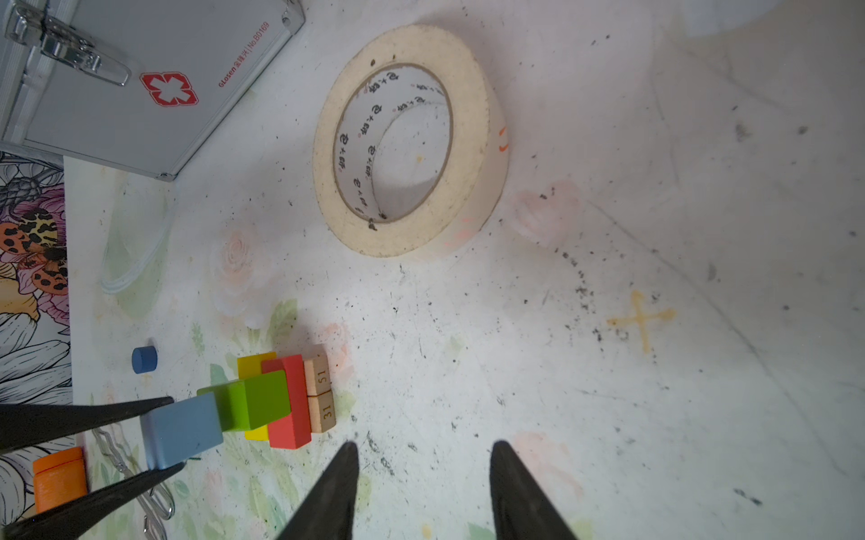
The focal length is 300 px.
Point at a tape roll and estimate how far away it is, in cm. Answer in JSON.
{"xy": [416, 66], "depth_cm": 15.8}
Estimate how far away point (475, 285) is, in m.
0.179
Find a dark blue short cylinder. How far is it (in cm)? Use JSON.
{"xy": [145, 353], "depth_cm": 37.2}
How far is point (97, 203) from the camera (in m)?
0.484
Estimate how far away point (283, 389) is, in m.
0.211
